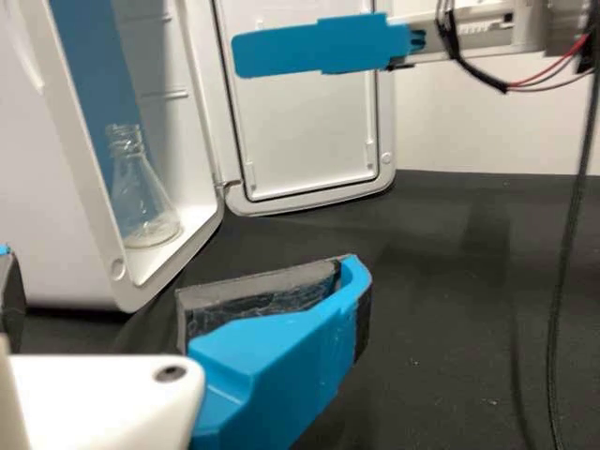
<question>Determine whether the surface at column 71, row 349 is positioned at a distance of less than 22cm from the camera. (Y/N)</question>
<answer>N.</answer>
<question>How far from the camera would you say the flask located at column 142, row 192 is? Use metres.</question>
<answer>0.501m.</answer>
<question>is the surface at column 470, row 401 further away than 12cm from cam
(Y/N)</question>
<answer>Y.</answer>
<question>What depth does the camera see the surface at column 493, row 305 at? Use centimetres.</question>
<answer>37.3cm.</answer>
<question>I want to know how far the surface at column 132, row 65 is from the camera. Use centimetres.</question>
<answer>53.2cm.</answer>
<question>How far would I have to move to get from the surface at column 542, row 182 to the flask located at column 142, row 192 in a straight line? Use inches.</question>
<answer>22.1in.</answer>
